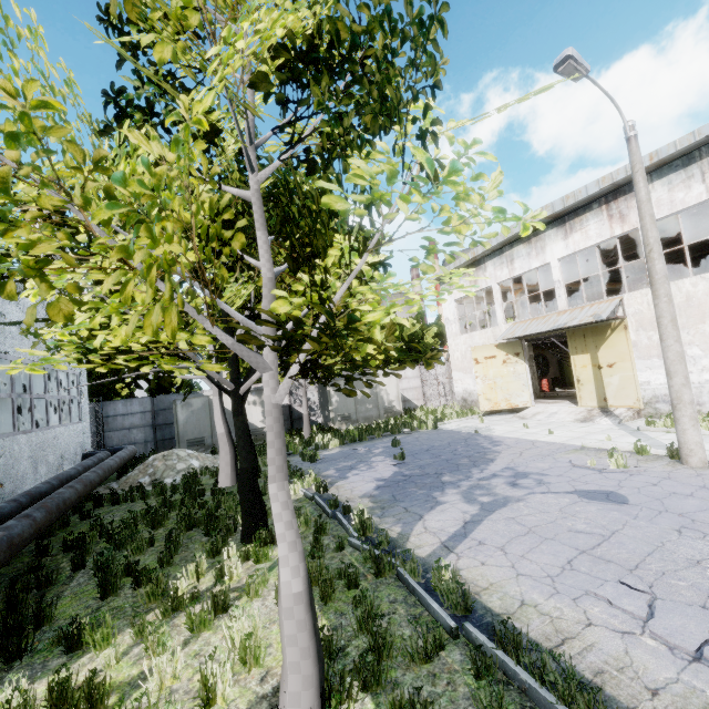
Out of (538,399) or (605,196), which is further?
(538,399)

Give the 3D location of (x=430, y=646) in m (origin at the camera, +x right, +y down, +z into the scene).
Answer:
(0.81, 3.10, 3.76)

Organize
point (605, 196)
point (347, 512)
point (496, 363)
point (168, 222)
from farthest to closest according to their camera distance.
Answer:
point (496, 363), point (605, 196), point (347, 512), point (168, 222)

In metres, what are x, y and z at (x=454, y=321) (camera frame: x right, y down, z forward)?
(7.28, -2.37, 25.73)

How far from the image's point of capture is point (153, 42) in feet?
13.9

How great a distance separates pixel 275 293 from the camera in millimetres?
3641

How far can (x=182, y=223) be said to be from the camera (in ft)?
9.39

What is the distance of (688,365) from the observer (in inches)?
539

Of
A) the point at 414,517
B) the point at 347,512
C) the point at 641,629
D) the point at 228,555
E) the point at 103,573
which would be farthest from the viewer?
the point at 347,512

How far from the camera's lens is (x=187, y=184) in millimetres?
2598

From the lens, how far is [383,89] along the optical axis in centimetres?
243

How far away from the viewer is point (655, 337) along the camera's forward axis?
1460 cm

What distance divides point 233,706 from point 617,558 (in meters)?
5.39

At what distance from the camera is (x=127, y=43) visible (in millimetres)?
4719

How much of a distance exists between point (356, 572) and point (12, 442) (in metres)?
11.7

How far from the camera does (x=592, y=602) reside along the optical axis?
439 cm

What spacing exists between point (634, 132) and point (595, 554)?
1036 cm

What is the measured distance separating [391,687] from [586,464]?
8724 mm

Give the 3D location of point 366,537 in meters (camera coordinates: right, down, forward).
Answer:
(0.23, 3.60, 6.97)

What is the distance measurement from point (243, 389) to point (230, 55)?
6.17 meters

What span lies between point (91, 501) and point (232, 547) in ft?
28.9

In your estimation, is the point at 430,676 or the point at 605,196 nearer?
the point at 430,676

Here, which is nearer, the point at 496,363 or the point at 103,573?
the point at 103,573
